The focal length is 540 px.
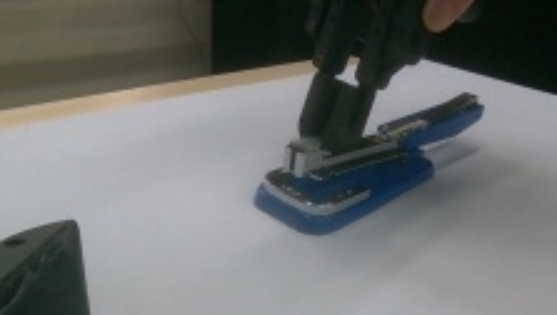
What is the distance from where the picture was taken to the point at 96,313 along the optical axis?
231mm

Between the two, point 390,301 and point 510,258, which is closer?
point 390,301

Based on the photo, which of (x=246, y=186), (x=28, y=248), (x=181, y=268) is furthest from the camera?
(x=246, y=186)

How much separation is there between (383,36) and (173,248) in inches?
6.14

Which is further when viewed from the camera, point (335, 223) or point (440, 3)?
point (335, 223)

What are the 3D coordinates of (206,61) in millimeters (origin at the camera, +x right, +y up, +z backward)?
(-232, 305, -1779)

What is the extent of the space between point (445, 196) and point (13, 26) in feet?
4.340

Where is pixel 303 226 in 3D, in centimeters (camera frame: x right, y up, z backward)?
(1.4, -3.9, -30.1)

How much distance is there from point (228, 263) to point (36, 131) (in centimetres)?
21.9

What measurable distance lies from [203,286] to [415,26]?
0.558 ft

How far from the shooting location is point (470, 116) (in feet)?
1.393

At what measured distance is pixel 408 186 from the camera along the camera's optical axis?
35.9 cm

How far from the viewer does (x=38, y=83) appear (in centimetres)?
146.3

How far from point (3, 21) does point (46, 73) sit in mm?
163

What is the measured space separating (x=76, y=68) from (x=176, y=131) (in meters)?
1.205

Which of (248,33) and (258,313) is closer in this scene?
(258,313)

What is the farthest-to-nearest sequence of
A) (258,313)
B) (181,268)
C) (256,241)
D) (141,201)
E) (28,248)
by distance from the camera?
(141,201) > (256,241) > (181,268) > (258,313) > (28,248)

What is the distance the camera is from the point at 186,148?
1.301 feet

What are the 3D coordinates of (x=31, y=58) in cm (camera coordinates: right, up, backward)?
(-63.7, 25.2, -143.1)

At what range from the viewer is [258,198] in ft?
1.066

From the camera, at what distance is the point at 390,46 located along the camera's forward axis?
0.952ft

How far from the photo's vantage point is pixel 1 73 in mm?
1396

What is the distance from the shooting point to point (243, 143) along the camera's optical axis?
415 mm
